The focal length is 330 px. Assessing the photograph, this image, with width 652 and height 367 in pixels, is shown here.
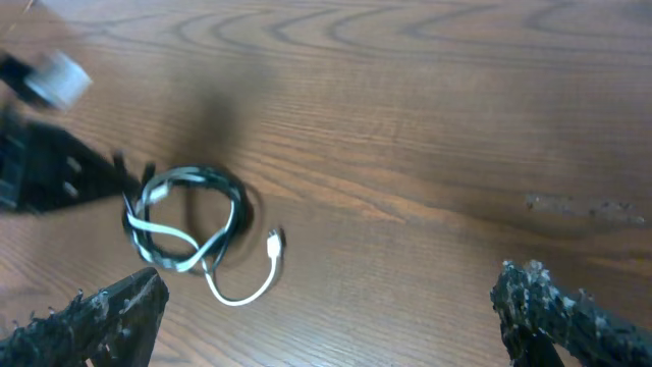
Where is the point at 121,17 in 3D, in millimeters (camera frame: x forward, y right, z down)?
(635, -390, -319)

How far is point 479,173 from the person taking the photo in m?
0.312

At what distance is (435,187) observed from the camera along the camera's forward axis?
1.045ft

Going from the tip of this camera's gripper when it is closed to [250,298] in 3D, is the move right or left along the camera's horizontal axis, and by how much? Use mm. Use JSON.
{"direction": "left", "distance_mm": 72}

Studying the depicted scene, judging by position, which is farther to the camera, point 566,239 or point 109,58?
point 109,58

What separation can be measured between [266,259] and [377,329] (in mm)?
128

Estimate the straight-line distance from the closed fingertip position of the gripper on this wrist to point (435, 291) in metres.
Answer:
0.218

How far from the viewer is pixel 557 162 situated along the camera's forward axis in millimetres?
295

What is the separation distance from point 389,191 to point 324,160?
0.082 metres

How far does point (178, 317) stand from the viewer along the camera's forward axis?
340 millimetres

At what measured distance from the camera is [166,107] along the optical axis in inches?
19.05

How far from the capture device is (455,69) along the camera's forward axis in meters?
0.367

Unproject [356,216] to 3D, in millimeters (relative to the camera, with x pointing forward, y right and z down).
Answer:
(330, 33, 34)

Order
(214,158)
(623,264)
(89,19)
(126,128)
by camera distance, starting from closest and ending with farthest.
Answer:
(623,264) < (214,158) < (126,128) < (89,19)

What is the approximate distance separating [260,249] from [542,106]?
316 millimetres

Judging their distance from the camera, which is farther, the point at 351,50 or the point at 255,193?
the point at 351,50

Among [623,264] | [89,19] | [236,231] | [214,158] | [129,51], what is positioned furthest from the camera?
[89,19]

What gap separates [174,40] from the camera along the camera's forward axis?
1.805 feet

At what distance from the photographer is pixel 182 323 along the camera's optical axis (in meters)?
0.337

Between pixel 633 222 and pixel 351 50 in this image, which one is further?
pixel 351 50

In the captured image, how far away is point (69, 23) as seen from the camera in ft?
2.263

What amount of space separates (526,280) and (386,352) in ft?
0.736

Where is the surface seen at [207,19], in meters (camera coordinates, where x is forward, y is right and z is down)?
(0.548, -0.193, -0.270)

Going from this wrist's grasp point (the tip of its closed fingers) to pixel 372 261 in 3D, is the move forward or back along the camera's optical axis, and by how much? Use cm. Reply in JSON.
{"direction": "forward", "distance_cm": 21.2}

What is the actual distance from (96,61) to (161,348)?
1.737 feet

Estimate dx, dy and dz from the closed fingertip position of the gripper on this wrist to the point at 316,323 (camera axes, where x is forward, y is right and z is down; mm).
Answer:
(204, -6, 93)

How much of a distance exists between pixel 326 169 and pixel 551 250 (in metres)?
0.217
